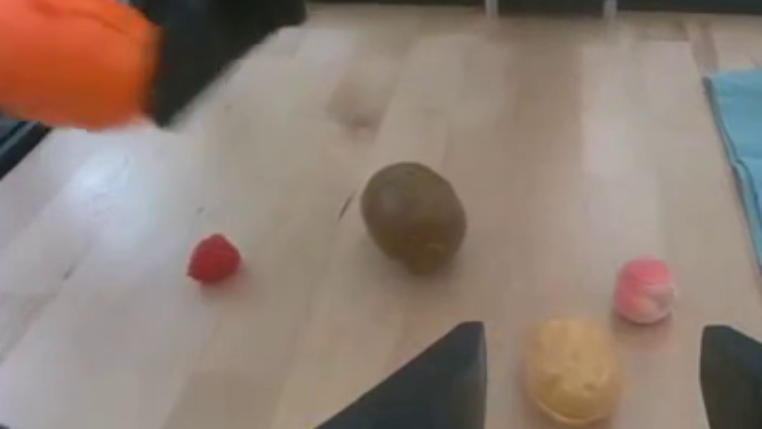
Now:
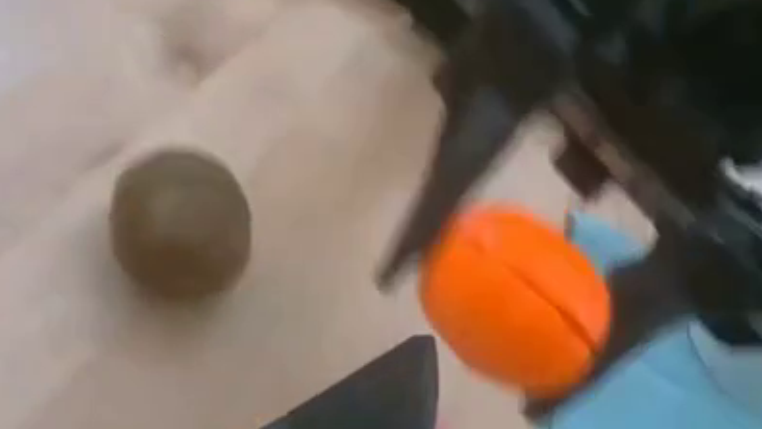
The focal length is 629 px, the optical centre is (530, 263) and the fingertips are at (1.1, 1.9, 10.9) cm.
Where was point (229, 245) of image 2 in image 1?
[447, 208]
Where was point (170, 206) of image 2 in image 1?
[395, 202]
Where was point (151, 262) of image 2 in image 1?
[405, 244]
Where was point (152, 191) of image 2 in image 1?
[381, 198]
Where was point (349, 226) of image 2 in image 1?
[530, 169]
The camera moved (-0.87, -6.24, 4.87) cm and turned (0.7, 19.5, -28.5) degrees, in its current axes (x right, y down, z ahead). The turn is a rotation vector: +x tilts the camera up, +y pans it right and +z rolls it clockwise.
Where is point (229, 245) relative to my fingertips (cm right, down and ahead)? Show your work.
Match in image 1: (447, 208)
Lens distortion: small
With the camera's turn undone = (447, 208) rotated by (-0.7, -19.5, 28.5) degrees = (260, 118)
Disparity in y = 118 − 245 = -127 px
Pixels from centre = 118 − 263 = -145 px
Depth = (focal length × move down − pixels from centre × move ahead) / disparity = (629 × (-6.24) − (-145) × 4.87) / (-127) = (-3924.96 − (-706.15)) / (-127) = -3218.81 / (-127) = 25.3 cm
Right of the camera = (x − centre x) × depth / focal length = (229 − 530) × 25.3 / 629 = -12.1 cm
Down from the camera = (y − centre y) × depth / focal length = (245 − 263) × 25.3 / 629 = -0.7 cm
Offset = (right, down, depth) − fingertips = (-12.1, -0.7, 25.3) − (1.1, 1.9, 10.9) = (-13.2, -2.6, 14.4) cm
Between the fingers? no
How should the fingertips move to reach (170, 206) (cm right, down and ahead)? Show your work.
Match in image 1: (395, 202)
Lens distortion: small
With the camera's turn undone = (395, 202) rotated by (-0.7, -19.5, 28.5) degrees = (207, 80)
Disparity in y = 80 − 206 = -126 px
Pixels from centre = 80 − 263 = -183 px
Depth = (focal length × move down − pixels from centre × move ahead) / disparity = (629 × (-6.24) − (-183) × 4.87) / (-126) = (-3924.96 − (-891.21)) / (-126) = -3033.75 / (-126) = 24.1 cm
Right of the camera ≈ -14.0 cm
Down from the camera ≈ -2.2 cm
Offset = (right, down, depth) − fingertips = (-14.0, -2.2, 24.1) − (1.1, 1.9, 10.9) = (-15.1, -4.1, 13.2) cm
Between the fingers? no
